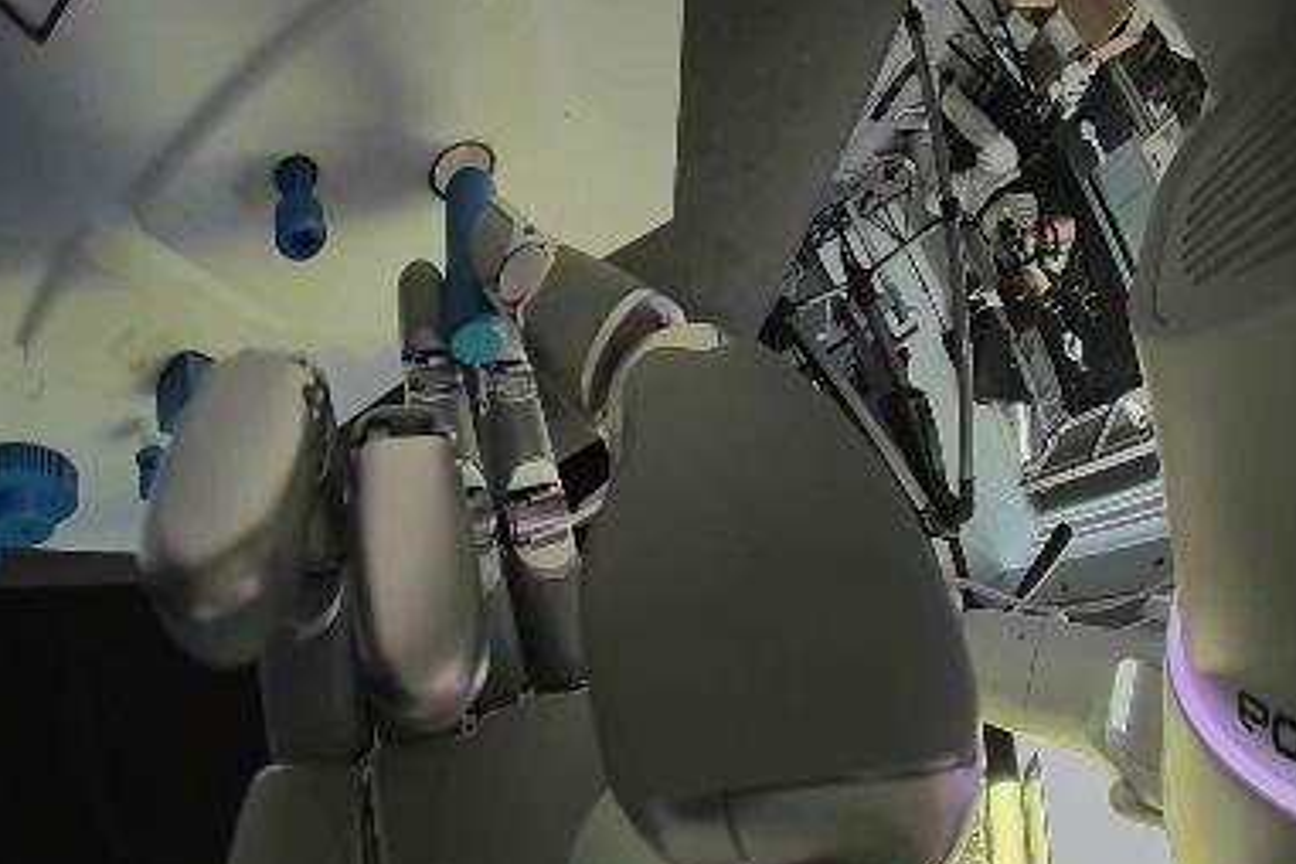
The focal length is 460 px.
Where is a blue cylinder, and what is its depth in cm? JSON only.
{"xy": [297, 219], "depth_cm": 9.5}
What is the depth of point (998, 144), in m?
1.435
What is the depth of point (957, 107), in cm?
150.8
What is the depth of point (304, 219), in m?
0.095
